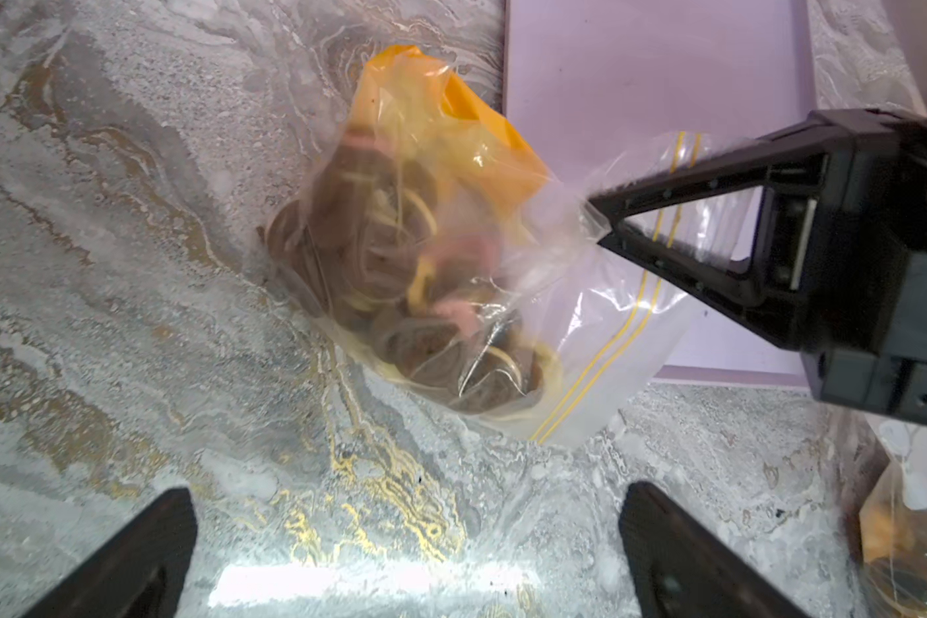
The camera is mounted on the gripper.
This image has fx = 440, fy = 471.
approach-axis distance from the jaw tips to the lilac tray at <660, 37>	295 mm
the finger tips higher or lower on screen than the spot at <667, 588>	higher
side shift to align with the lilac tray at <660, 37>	183 mm right
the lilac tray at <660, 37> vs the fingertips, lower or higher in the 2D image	higher
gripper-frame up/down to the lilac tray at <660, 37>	74 mm up
